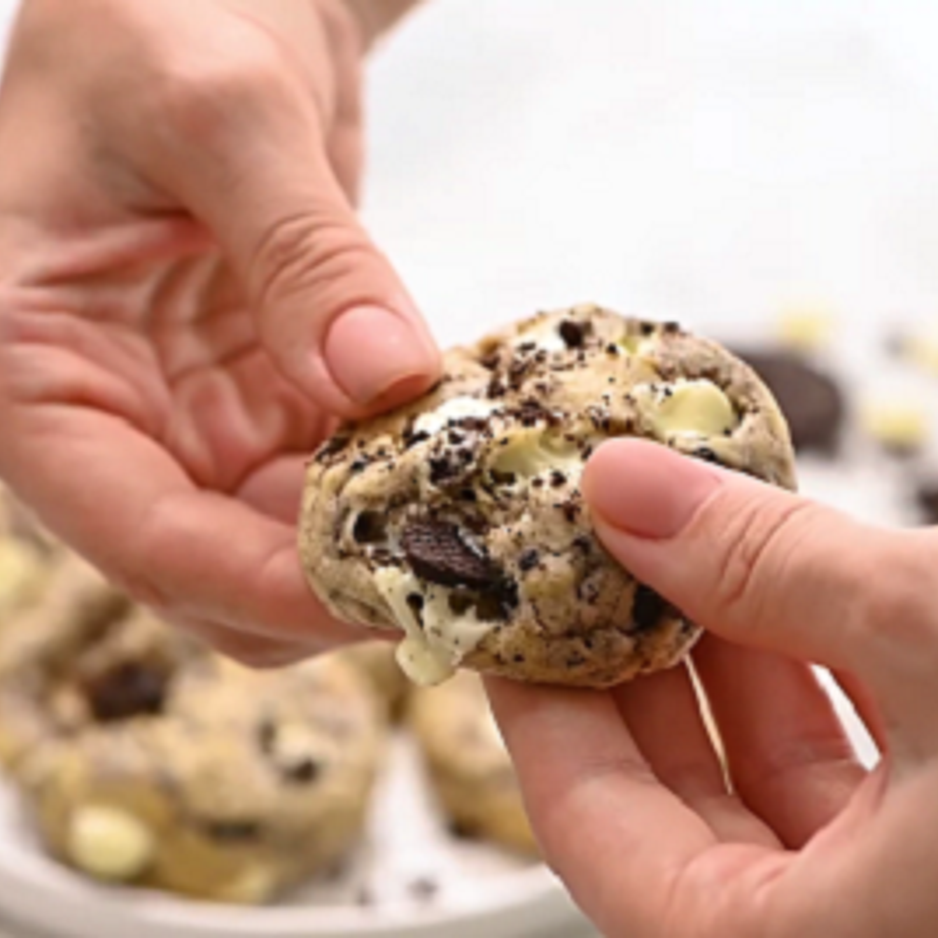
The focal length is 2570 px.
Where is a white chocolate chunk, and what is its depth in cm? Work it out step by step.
Location: (687, 411)
Edges: (635, 397), (736, 418)
Size in the image = √((736 - 635)² + (418 - 397)²) = 103 px
Physical size ≈ 1.5 cm
Depth = focal length · physical size / size in the image = 2570 · 1.5 / 103 = 37.4 cm
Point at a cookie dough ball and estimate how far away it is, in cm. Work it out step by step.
Location: (516, 502)
Edges: (337, 614), (747, 365)
Size in the image = √((747 - 337)² + (614 - 365)²) = 480 px
Physical size ≈ 6.7 cm
Depth = focal length · physical size / size in the image = 2570 · 6.7 / 480 = 35.9 cm
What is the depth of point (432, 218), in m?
0.743
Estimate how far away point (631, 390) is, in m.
0.367
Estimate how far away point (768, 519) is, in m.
0.317
